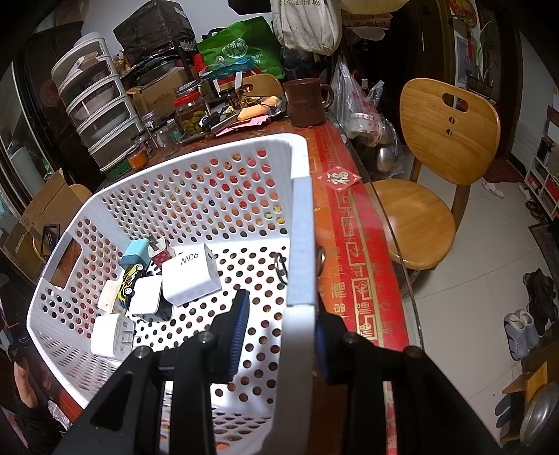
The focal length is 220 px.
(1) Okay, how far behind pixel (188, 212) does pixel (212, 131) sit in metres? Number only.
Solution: 0.288
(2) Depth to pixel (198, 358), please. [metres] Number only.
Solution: 0.065
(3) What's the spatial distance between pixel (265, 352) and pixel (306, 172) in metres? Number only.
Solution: 0.149
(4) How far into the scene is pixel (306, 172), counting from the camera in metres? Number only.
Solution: 0.115
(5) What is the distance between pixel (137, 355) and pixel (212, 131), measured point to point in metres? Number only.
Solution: 0.596
